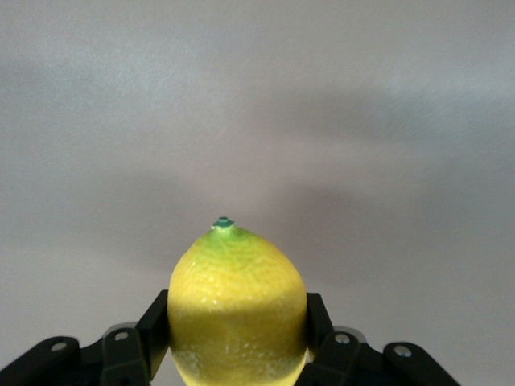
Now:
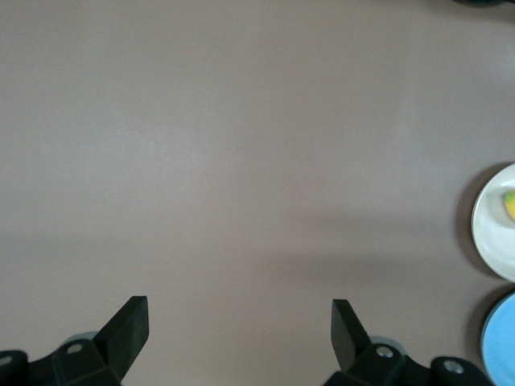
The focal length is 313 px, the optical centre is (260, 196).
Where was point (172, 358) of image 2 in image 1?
out of view
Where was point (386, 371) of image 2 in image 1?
on the gripper
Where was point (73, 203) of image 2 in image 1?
out of view
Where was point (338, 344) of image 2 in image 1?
on the gripper
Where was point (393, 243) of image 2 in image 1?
[464, 304]
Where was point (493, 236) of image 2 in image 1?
out of view
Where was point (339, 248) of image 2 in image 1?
[358, 314]
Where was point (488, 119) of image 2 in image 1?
out of view
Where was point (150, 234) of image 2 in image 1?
[12, 293]
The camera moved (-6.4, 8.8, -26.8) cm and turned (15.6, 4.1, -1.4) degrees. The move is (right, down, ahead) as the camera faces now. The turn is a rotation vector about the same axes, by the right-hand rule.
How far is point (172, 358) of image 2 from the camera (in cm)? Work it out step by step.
In image 1: out of view, so can't triangulate
Depth ≈ 49.9 cm
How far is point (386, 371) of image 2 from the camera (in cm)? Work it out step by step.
In image 1: it moves with the camera, so can't triangulate
Depth ≈ 9.5 cm
